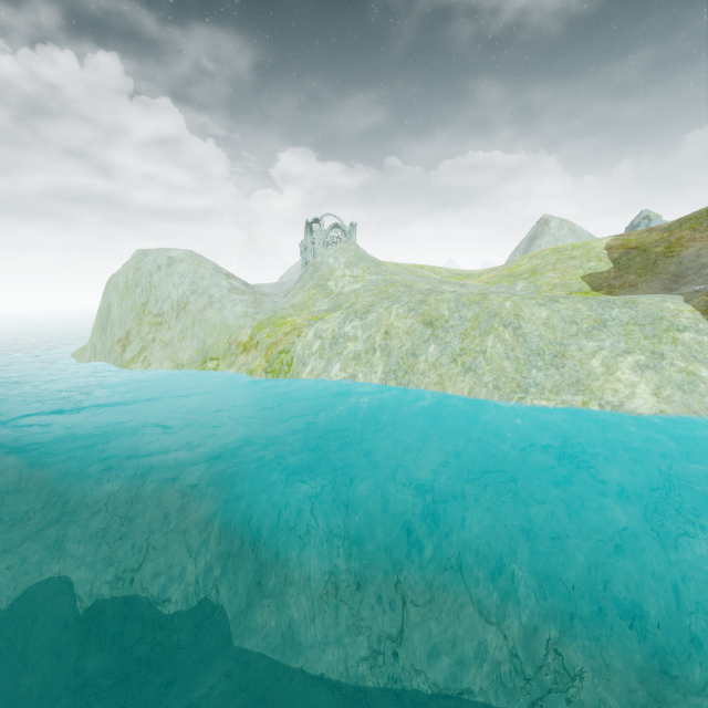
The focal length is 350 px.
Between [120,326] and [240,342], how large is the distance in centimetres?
1149

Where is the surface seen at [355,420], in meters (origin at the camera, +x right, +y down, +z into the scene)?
(0.07, 2.94, 15.57)

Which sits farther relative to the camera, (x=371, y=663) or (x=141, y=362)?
(x=141, y=362)

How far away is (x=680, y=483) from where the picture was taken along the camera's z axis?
9609 mm

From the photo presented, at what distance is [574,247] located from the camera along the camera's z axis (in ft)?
83.3

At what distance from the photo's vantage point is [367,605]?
10633 millimetres

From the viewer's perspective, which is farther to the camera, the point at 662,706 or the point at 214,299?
the point at 214,299

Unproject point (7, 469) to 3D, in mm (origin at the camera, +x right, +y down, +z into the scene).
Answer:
(-19517, 6506, 19922)

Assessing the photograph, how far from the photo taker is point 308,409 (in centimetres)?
1708

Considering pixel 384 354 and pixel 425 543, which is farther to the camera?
pixel 384 354

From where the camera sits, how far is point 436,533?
35.7 ft

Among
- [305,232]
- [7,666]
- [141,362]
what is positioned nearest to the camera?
[7,666]

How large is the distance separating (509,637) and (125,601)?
45.9ft

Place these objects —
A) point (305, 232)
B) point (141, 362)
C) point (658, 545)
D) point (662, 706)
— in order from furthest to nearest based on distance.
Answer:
point (305, 232) → point (141, 362) → point (658, 545) → point (662, 706)

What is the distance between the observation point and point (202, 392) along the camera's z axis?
20.2 m

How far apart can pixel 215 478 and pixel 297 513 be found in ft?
19.2

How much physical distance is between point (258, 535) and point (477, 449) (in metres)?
8.25

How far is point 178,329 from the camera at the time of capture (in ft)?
79.7

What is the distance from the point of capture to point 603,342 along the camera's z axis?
539 inches

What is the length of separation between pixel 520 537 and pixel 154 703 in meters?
12.8

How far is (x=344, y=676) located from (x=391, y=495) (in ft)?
15.9

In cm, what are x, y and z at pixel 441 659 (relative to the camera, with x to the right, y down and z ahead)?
(244, 849, 983)

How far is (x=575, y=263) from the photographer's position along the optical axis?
75.5ft
